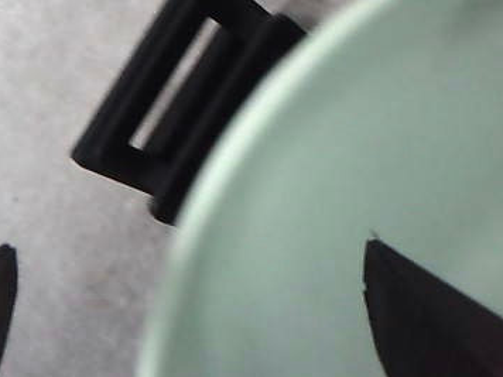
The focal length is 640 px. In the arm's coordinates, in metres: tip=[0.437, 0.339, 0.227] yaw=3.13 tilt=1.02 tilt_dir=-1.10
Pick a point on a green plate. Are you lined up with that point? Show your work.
Green plate: at (448, 120)
Where the gripper would land, going straight down: (202, 267)
Gap right in the image ≈ 0.039 m
Gap up in the image ≈ 0.041 m
Image right, in the arm's axes = (cos(yaw), sin(yaw)) = (cos(3.13), sin(3.13)) = (-1.000, 0.012)
Image up, in the arm's axes = (-sin(yaw), cos(yaw)) = (-0.012, -1.000)
Move = gap right × image right + gap up × image up = 0.039 × (-1.000, 0.012) + 0.041 × (-0.012, -1.000) = (-0.039, -0.041) m
Goal = tip + move = (0.437, 0.339) + (-0.039, -0.041) = (0.398, 0.298) m
Length of the move = √((-0.039)² + (-0.041)²) = 0.057 m
Lined up (within 0.02 m)? 0.057 ≥ 0.02, so no
